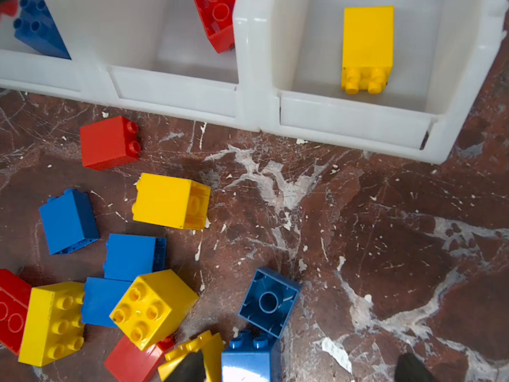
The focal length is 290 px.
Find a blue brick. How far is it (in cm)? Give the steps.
Pixel: (70, 227)
Edge pixels: (61, 195), (76, 249)
Span in pixels = √((76 − 61)² + (249 − 195)²) = 56 px
Actual span ≈ 4.2 cm
Distance = focal length × actual span ÷ span in pixels = 290 × 4.2 ÷ 56 = 21.8 cm
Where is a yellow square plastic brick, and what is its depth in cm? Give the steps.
Pixel: (368, 23)
Edge pixels: (342, 49), (393, 50)
Span in pixels = √((393 − 342)² + (50 − 49)²) = 51 px
Actual span ≈ 3.2 cm
Distance = focal length × actual span ÷ span in pixels = 290 × 3.2 ÷ 51 = 18.2 cm
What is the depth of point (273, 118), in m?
0.19
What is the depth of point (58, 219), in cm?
22.9
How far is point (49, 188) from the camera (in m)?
0.25
